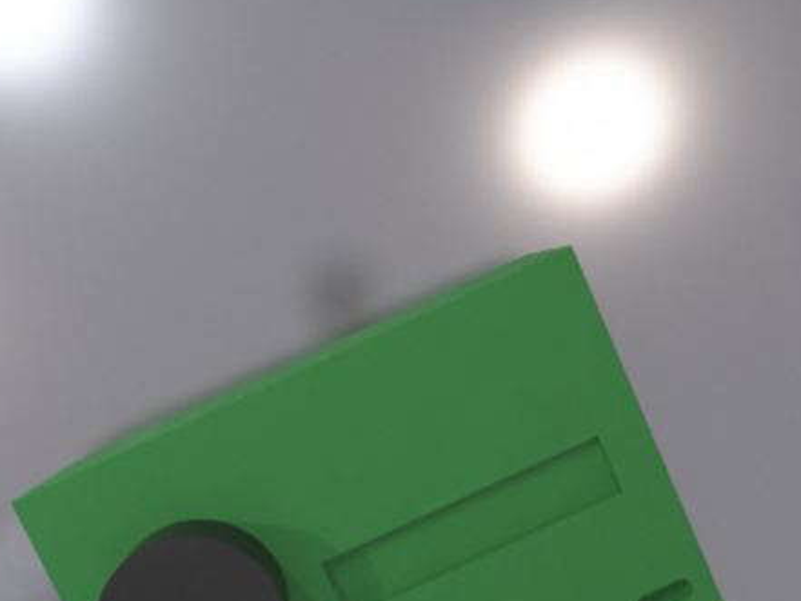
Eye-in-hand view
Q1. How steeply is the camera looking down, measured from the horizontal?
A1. 86 degrees.

